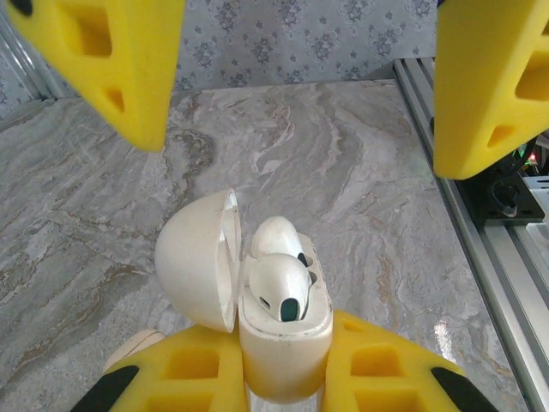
Input: Estimate the distance from the camera to the white charging case located at <284, 339>. In mm, please. Roughly is fine.
Output: Approximately 61 millimetres.
Input: Depth comparison between the point at <294, 298> and the point at <64, 381>: which is farther?
Output: I'd go with the point at <64, 381>.
Input: What's the as-the-crow-flies distance from the point at <196, 222> to the white charging case located at <284, 339>, in mm? Roughly is fine.
Output: Looks like 29 millimetres.
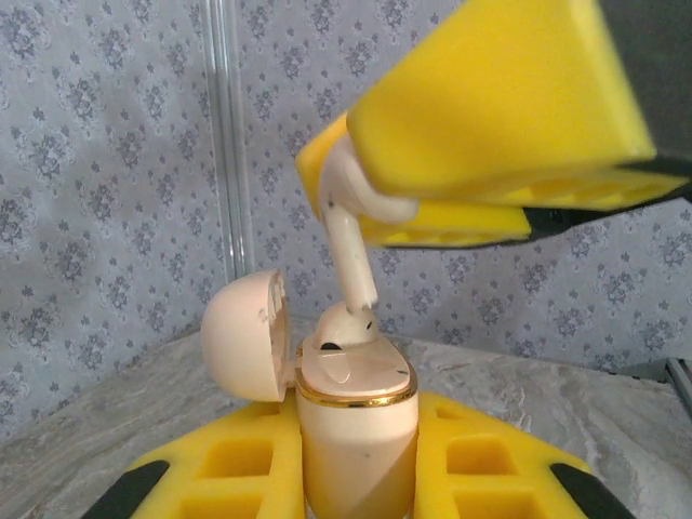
Input: Estimate the distance from the camera to the point at <132, 456>. In mm, please. Roughly is fine.
Output: Approximately 430 millimetres.
Input: Depth comparison between the point at <331, 107> and the white earbud located at <351, 254>: which is farther?
Output: I'd go with the point at <331, 107>.
Input: What's the as-the-crow-flies distance from the white earbud located at <351, 254> to the point at <646, 492>, in mm? Roughly is fine.
Output: Looks like 479 millimetres.
